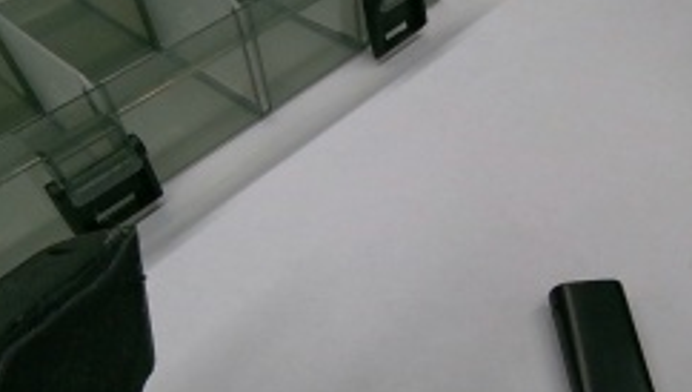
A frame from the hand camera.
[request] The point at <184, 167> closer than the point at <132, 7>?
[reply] Yes.
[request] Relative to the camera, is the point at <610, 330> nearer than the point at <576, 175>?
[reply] Yes.
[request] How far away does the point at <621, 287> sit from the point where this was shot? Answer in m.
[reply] About 0.15 m from the camera.
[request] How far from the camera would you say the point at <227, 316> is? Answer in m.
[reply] Looks like 0.16 m.
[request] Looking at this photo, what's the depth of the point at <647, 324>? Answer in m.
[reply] Roughly 0.15 m.
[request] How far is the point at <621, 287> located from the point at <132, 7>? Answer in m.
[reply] About 0.19 m.
